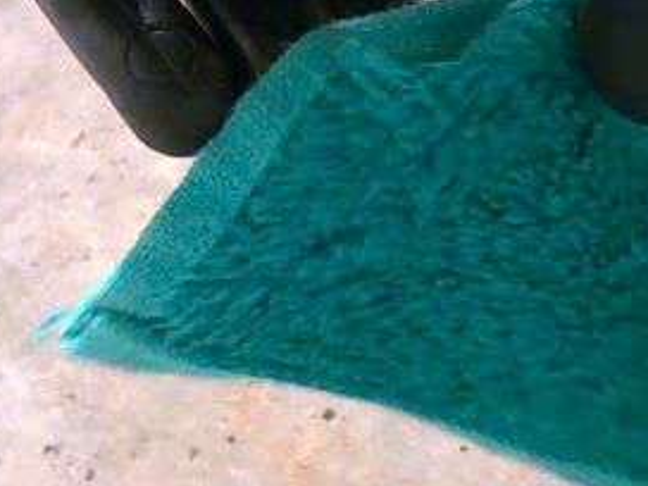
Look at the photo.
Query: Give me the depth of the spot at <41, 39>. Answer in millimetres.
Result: 835 mm.
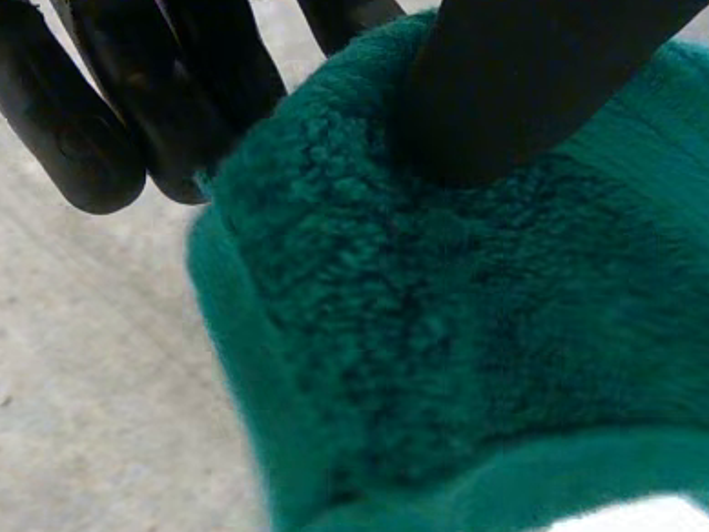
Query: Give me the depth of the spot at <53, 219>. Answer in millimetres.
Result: 654 mm.
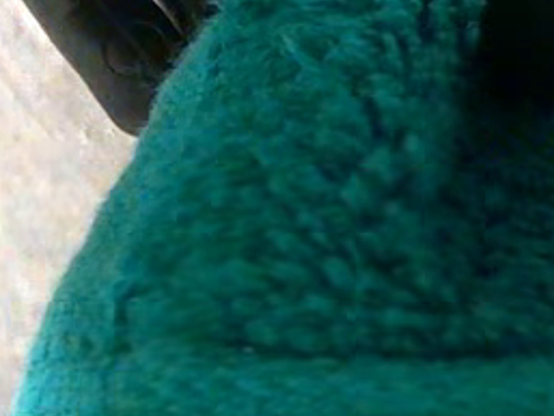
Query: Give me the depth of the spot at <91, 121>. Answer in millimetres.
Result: 728 mm.
